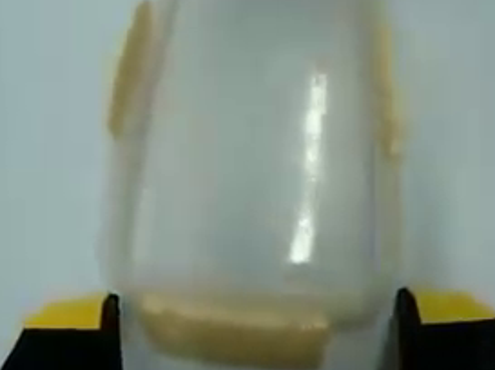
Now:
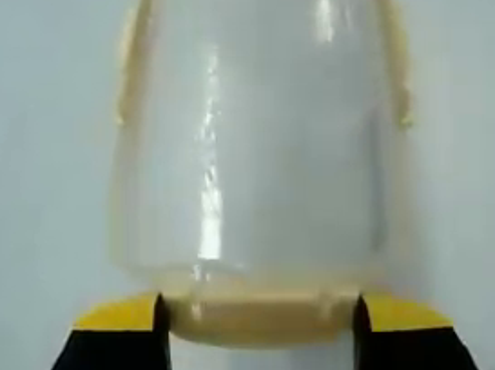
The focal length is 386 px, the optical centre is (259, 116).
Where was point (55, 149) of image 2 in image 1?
out of view
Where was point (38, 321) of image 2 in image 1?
out of view
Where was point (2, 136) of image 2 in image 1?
out of view
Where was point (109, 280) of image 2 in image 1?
out of view
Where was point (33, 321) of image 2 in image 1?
out of view
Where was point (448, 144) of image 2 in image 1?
out of view
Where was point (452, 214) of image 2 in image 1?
out of view
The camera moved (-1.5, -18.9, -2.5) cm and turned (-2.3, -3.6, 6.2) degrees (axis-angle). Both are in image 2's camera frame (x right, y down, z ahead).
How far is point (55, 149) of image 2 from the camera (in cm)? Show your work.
Same point in image 1: out of view, so can't triangulate
Depth: about 28.8 cm
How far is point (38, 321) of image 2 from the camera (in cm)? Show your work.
Same point in image 1: out of view, so can't triangulate
Depth: about 23.4 cm
